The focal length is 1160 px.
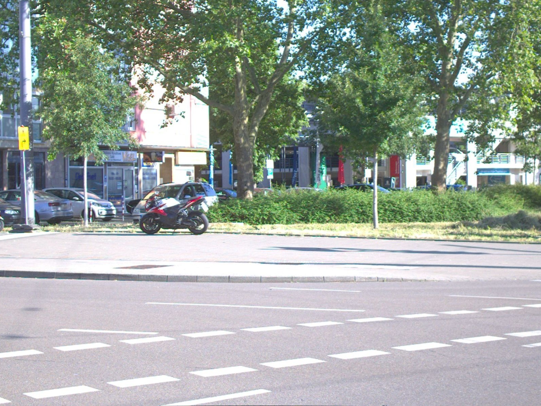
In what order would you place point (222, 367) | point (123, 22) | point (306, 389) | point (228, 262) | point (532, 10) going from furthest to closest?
point (123, 22) → point (532, 10) → point (228, 262) → point (222, 367) → point (306, 389)

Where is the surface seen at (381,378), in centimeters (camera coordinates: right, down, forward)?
(84, 131, 874)

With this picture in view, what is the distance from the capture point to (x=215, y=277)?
61.4ft

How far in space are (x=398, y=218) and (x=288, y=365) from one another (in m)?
25.7

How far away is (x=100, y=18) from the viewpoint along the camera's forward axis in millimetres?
41176

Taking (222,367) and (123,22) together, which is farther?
(123,22)

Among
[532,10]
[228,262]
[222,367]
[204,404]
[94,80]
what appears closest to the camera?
[204,404]

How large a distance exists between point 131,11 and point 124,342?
30877 millimetres

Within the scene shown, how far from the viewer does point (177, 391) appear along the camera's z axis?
8.35m

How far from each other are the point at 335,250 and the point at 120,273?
6.77 metres

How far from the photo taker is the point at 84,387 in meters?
8.51

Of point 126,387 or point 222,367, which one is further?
point 222,367

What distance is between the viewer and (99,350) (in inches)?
408

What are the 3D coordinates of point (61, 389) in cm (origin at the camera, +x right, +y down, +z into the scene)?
(-153, 135, 842)

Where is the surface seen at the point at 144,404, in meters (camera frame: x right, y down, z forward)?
(-0.86, 1.37, 7.91)

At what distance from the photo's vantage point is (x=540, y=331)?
1120cm

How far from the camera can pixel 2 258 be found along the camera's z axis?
905 inches

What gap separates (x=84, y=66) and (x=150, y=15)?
603 inches

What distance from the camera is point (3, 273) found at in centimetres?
1984

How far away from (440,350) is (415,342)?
0.60 m

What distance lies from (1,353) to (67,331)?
1417mm

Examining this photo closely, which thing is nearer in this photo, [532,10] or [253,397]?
[253,397]

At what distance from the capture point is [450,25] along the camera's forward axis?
45.9 m
